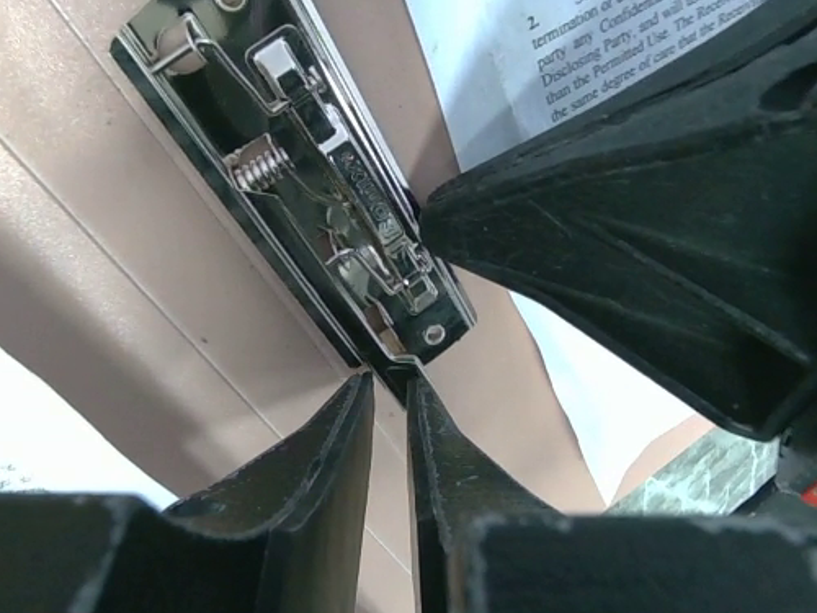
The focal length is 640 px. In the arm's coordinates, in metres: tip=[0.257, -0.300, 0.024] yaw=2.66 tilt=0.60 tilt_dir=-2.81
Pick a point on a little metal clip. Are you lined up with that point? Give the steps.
Little metal clip: at (231, 56)
Where the gripper would land if it went straight down: (380, 381)
Offset right in the image: about -0.027 m
Offset up in the image: about 0.073 m
Image right, in the arm's axes = (cos(yaw), sin(yaw)) = (cos(2.66), sin(2.66)) = (-0.886, 0.463)
Image up, in the arm's axes = (-sin(yaw), cos(yaw)) = (-0.463, -0.886)
Move = offset right * image right + offset up * image up = -0.027 * (-0.886, 0.463) + 0.073 * (-0.463, -0.886) = (-0.010, -0.077) m
New position = tip + move = (0.257, -0.300) + (-0.010, -0.077) = (0.247, -0.377) m
Distance to move = sqrt((-0.010)^2 + (-0.077)^2) = 0.078 m
Lined up (within 0.02 m)? 0.078 >= 0.02, so no
